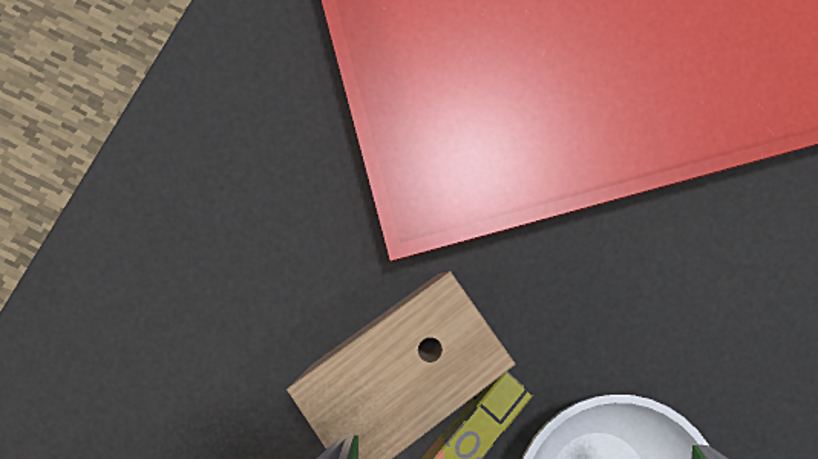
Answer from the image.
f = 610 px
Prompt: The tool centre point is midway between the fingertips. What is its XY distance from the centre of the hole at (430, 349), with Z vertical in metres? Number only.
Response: 0.037

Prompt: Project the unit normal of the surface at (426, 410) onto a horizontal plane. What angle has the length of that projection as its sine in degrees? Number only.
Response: 0

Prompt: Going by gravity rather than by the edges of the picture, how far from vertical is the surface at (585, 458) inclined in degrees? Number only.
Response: 90

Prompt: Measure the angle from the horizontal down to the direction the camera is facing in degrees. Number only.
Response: 85

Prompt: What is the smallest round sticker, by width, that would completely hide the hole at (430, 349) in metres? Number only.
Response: 0.008

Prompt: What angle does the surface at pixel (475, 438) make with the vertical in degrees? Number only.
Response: 90

